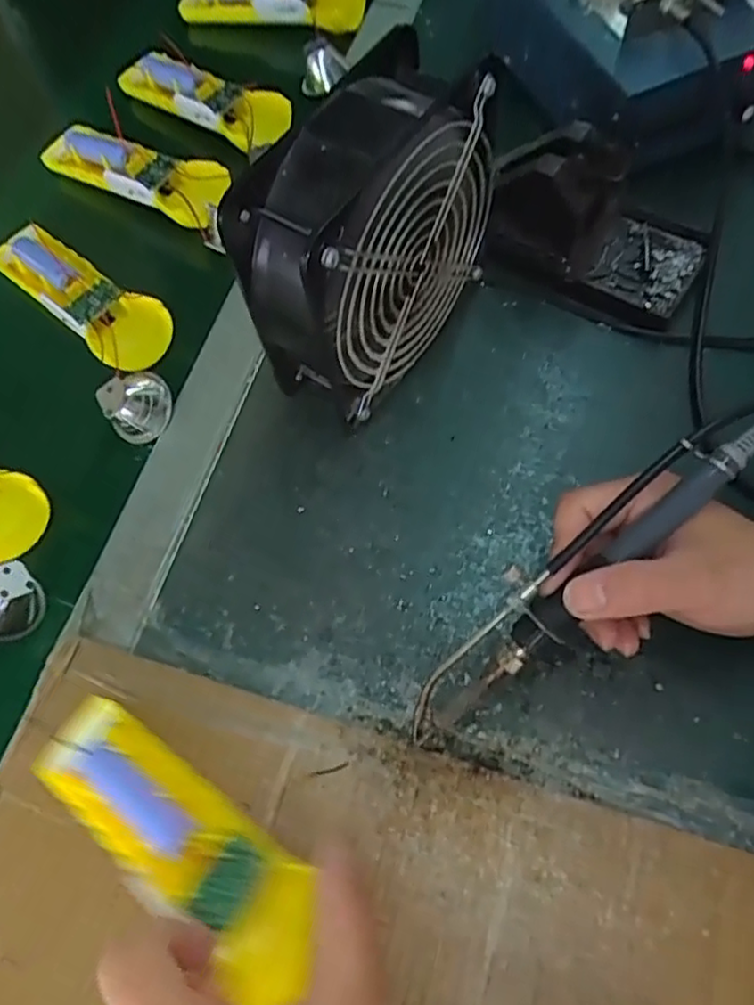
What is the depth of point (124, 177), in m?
0.45
